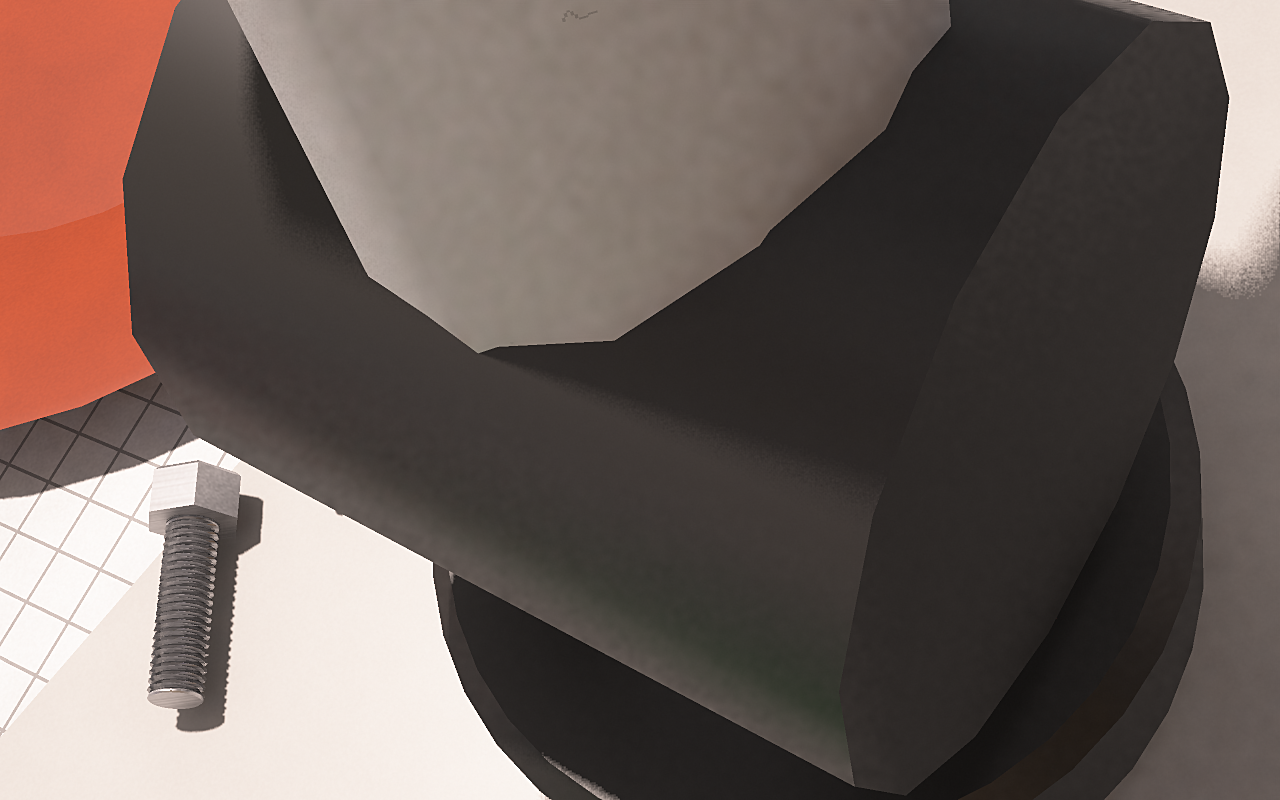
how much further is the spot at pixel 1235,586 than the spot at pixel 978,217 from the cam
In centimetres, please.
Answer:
11.8
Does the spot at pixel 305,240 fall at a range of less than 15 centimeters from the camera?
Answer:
No
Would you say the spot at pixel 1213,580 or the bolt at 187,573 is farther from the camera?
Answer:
bolt at 187,573
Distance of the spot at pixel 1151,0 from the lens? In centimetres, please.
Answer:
32.6
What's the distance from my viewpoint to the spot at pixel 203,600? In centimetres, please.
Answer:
31.6
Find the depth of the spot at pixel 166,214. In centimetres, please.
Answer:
19.7
